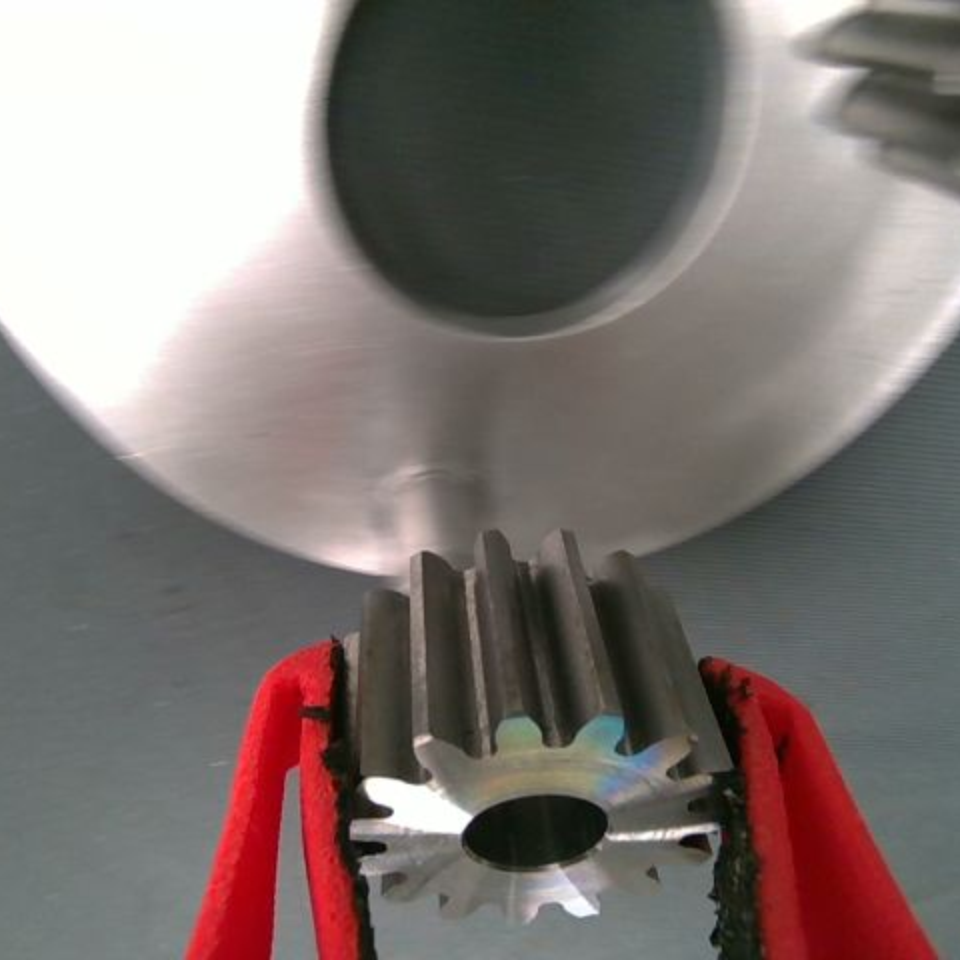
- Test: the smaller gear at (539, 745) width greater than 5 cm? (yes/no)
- no
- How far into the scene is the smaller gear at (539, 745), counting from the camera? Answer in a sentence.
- The smaller gear at (539, 745) lies at roughly 7.2 cm from the camera.
